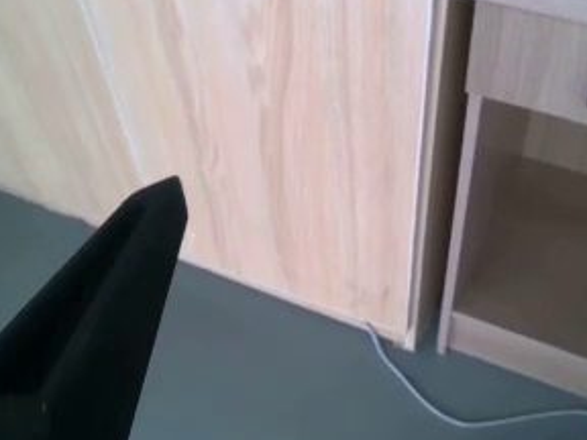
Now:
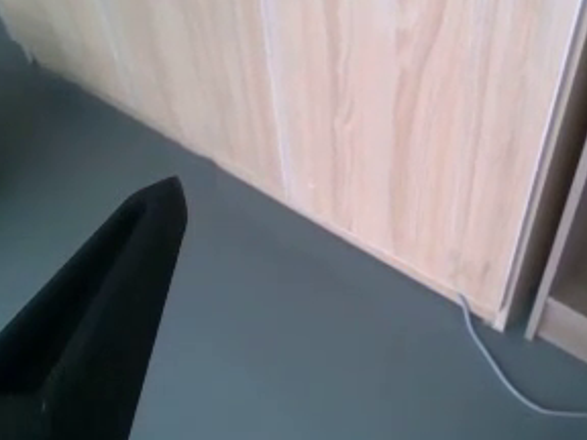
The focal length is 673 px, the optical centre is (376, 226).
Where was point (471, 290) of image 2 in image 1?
[375, 315]
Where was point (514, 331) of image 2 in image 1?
[425, 348]
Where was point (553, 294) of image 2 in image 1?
[456, 307]
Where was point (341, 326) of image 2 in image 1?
[247, 376]
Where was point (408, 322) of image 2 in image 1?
[317, 358]
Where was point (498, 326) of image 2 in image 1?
[408, 346]
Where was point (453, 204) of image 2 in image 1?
[340, 236]
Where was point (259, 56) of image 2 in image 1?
[108, 108]
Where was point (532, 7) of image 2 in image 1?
[382, 32]
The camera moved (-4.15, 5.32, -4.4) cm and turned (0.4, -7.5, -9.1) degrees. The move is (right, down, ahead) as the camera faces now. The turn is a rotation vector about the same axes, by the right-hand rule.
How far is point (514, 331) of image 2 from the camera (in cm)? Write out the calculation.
Same point in image 1: (425, 348)
Lens distortion: small
Corrected for the turn = (425, 348) rotated by (-0.4, 7.5, 9.1) degrees = (494, 368)
Shift in y = 368 − 331 = 37 px
Pixels from centre = 368 − 226 = 142 px
Depth = (focal length × move down − pixels from centre × move ahead) ÷ shift = (673 × 5.32 − 142 × (-4.4)) ÷ 37 = (3580.36 − (-624.8)) ÷ 37 = 4205.16 ÷ 37 = 113.7 cm
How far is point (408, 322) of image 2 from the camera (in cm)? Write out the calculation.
Same point in image 1: (317, 358)
Lens distortion: small
Corrected for the turn = (317, 358) rotated by (-0.4, 7.5, 9.1) degrees = (384, 358)
Shift in y = 358 − 322 = 36 px
Pixels from centre = 358 − 226 = 132 px
Depth = (focal length × move down − pixels from centre × move ahead) ÷ shift = (673 × 5.32 − 132 × (-4.4)) ÷ 36 = (3580.36 − (-580.8)) ÷ 36 = 4161.16 ÷ 36 = 115.6 cm
